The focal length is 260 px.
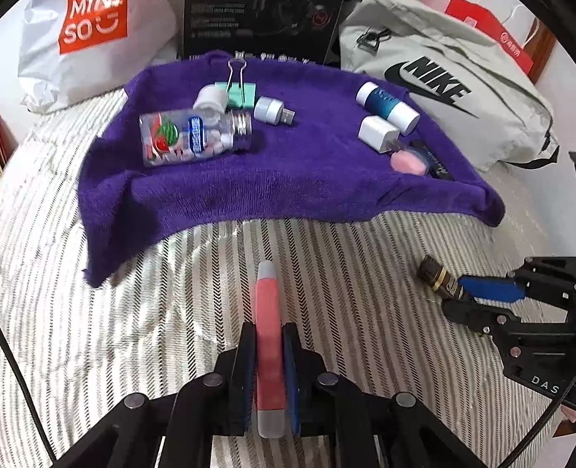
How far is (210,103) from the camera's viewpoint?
189mm

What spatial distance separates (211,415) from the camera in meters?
0.061

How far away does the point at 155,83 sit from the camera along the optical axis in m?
0.213

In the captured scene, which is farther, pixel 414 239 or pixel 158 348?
pixel 414 239

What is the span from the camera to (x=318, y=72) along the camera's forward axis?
27.4cm

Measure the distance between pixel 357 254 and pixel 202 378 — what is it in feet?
0.418

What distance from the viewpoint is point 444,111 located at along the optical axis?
0.285 m

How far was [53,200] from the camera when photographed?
0.144 meters

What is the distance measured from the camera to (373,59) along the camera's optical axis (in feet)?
0.990

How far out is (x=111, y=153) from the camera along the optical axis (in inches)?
4.99

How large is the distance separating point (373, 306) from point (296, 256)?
0.058 metres

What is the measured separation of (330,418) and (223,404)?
3.4 cm

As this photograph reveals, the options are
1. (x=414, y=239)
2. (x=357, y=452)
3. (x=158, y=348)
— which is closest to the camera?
(x=357, y=452)

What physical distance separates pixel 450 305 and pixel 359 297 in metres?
0.073

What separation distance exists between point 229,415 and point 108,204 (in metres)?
0.111

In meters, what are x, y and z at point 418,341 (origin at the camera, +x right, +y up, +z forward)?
(0.088, -0.068, 0.141)

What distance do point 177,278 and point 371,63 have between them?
385 millimetres

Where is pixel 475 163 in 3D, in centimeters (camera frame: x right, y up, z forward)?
(29.2, 12.0, 30.7)

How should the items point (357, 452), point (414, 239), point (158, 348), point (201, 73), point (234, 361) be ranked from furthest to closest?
point (201, 73) → point (414, 239) → point (158, 348) → point (234, 361) → point (357, 452)

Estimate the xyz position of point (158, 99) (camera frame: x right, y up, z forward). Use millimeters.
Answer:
(-127, 143, 211)

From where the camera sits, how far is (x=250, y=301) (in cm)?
13.5

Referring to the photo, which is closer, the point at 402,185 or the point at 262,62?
the point at 402,185

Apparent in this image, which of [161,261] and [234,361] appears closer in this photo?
[234,361]
